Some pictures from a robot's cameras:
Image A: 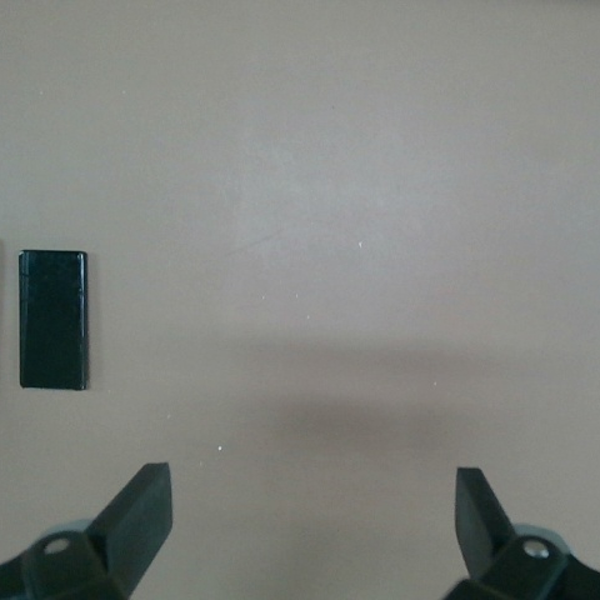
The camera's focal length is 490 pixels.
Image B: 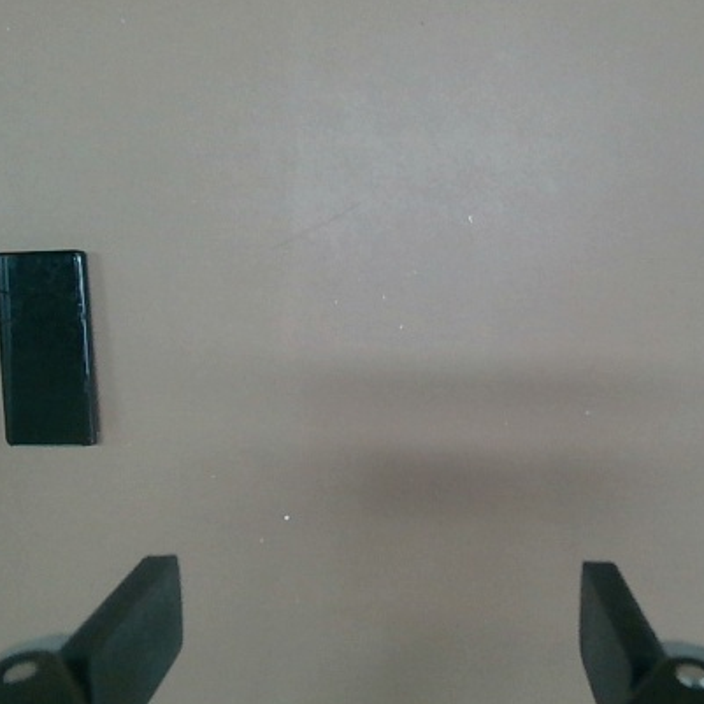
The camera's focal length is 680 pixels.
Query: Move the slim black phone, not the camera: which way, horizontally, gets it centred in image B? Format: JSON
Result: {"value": "right"}
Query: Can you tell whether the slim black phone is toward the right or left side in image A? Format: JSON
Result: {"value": "left"}
